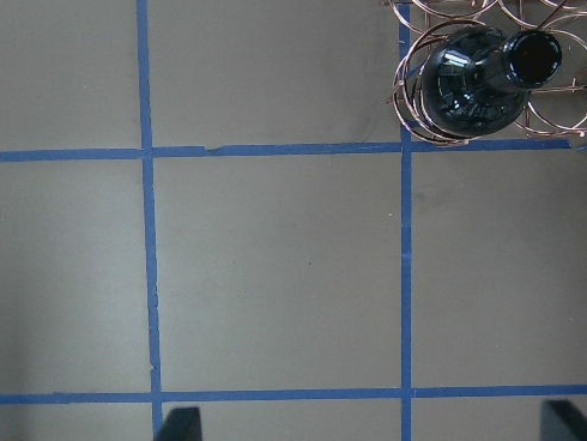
Point 500,387 is how far from the camera (mm)? No need to be exact. Number only.
533
How far away from the viewer does point 298,183 sit (mm)? No need to be exact. Number only.
525
Estimate the true distance between point 204,331 and point 79,270. I need it in mm. No need to be exact. Number only.
133
For this image, determine the depth of point 509,54. I need it in mm. No need to be exact. Number only.
259
Distance between point 454,8 and point 298,183 please
I need it in mm. No need to be exact. Number only.
216
